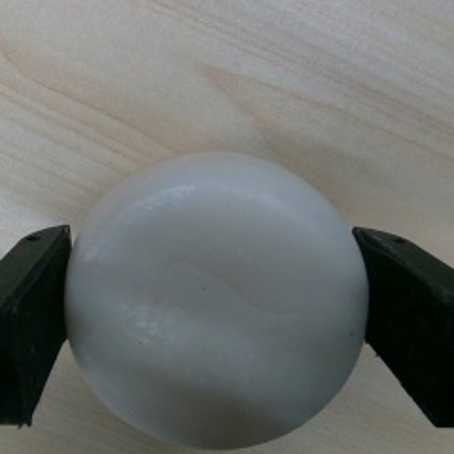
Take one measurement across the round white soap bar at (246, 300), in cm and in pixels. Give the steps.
Physical size ≈ 6.0 cm
Endpoints: (67, 300), (366, 300)
Size in pixels = 366 - 67 = 299 px
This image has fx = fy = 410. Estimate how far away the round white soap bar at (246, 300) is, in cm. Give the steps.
Depth = focal length * physical size / size in pixels = 410 * 6.0 / 299 = 8.2 cm
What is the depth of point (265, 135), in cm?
11.5
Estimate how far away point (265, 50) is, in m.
0.110
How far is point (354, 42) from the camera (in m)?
0.110
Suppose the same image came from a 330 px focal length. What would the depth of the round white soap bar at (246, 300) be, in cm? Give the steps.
Depth = focal length * physical size / size in pixels = 330 * 6.0 / 299 = 6.6 cm
